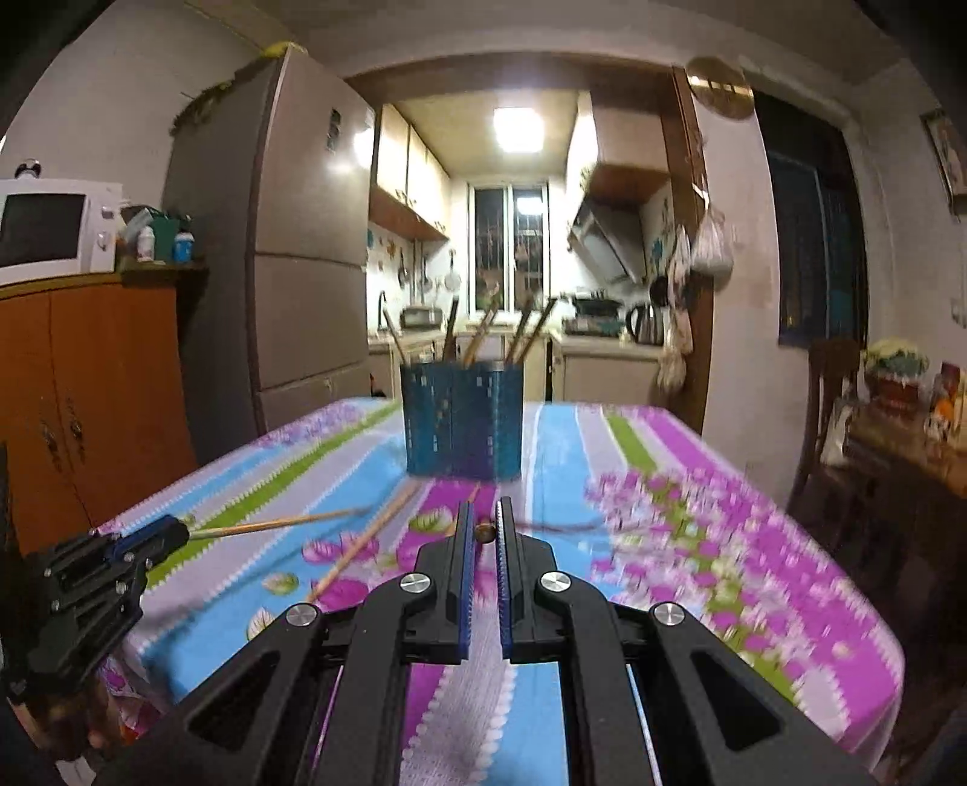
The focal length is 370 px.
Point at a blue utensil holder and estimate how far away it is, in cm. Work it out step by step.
Pixel: (462, 421)
Edge pixels: (404, 422), (521, 422)
Apparent size = 521 - 404 = 117 px
Physical size ≈ 14.1 cm
Distance = focal length × physical size / apparent size = 370 × 14.1 / 117 = 44.6 cm
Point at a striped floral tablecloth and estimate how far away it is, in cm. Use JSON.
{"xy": [695, 514], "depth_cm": 33.3}
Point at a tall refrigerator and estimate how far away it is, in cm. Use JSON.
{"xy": [290, 242], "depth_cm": 83.6}
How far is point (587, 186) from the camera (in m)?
1.71
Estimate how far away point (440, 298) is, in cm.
346.1
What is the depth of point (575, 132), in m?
1.94
